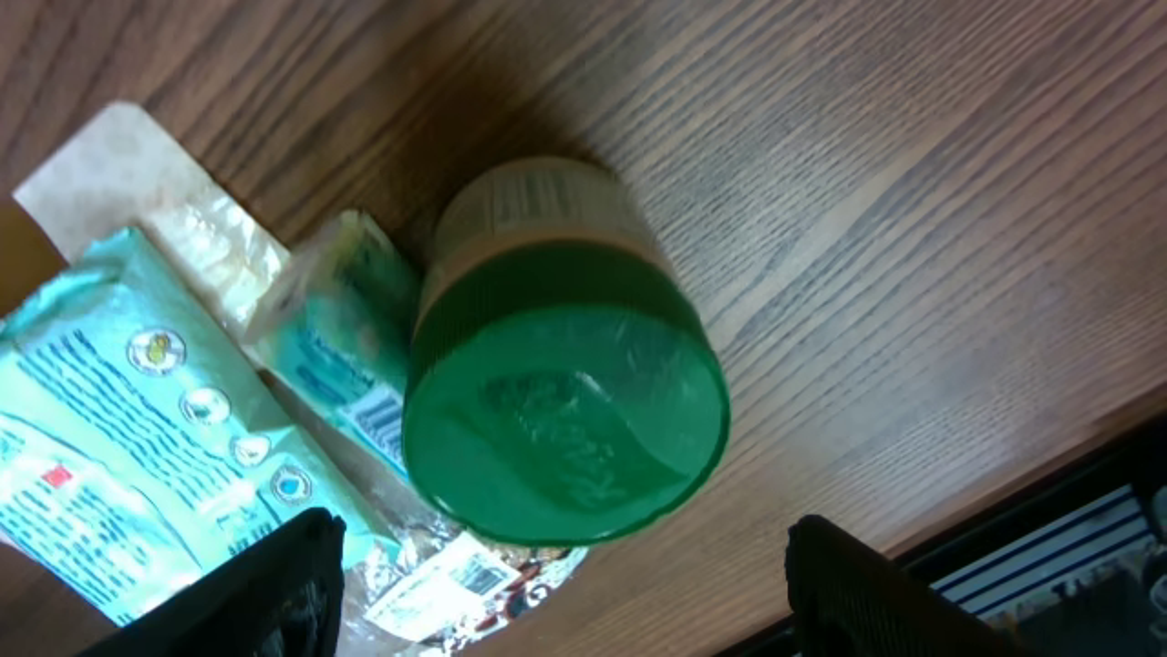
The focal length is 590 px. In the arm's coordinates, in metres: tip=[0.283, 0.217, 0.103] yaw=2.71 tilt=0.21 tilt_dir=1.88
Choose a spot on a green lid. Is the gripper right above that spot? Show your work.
Green lid: pixel (568, 411)
Going straight down, the gripper lands at: (559, 432)
Error right in the picture ≈ 0.002 m
Error up in the picture ≈ 0.004 m
Picture right, in the arm's axes = (cos(yaw), sin(yaw)) = (cos(2.71), sin(2.71)) = (-0.908, 0.418)
Picture up, in the arm's axes = (-sin(yaw), cos(yaw)) = (-0.418, -0.908)
Move = error right × picture right + error up × picture up = 0.002 × (-0.908, 0.418) + 0.004 × (-0.418, -0.908) = (-0.003, -0.003) m
Target = tip + move = (0.283, 0.217) + (-0.003, -0.003) = (0.280, 0.214) m
Length of the move = √((-0.003)² + (-0.003)²) = 0.004 m
Lined up (within 0.02 m)? 0.004 < 0.02, so yes
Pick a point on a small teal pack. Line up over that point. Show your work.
Small teal pack: pixel (338, 347)
Going straight down, the gripper lands at: (559, 432)
Error right in the picture ≈ -0.047 m
Error up in the picture ≈ 0.002 m
Picture right, in the arm's axes = (cos(yaw), sin(yaw)) = (cos(2.71), sin(2.71)) = (-0.908, 0.418)
Picture up, in the arm's axes = (-sin(yaw), cos(yaw)) = (-0.418, -0.908)
Move = error right × picture right + error up × picture up = -0.047 × (-0.908, 0.418) + 0.002 × (-0.418, -0.908) = (0.042, -0.021) m
Target = tip + move = (0.283, 0.217) + (0.042, -0.021) = (0.325, 0.196) m
Length of the move = √(0.042² + (-0.021)²) = 0.047 m
Already lined up (within 0.02 m)? 0.047 ≥ 0.02, so no
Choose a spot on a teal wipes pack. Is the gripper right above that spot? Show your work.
Teal wipes pack: pixel (110, 402)
Going straight down, the gripper lands at: (559, 432)
Error right in the picture ≈ -0.114 m
Error up in the picture ≈ -0.021 m (as if seen from straight overhead; perspective puts the point's pixel above the landing spot)
Picture right, in the arm's axes = (cos(yaw), sin(yaw)) = (cos(2.71), sin(2.71)) = (-0.908, 0.418)
Picture up, in the arm's axes = (-sin(yaw), cos(yaw)) = (-0.418, -0.908)
Move = error right × picture right + error up × picture up = -0.114 × (-0.908, 0.418) + (-0.021) × (-0.418, -0.908) = (0.112, -0.029) m
Target = tip + move = (0.283, 0.217) + (0.112, -0.029) = (0.395, 0.188) m
Length of the move = √(0.112² + (-0.029)²) = 0.116 m
Lined up (within 0.02 m)? 0.116 ≥ 0.02, so no
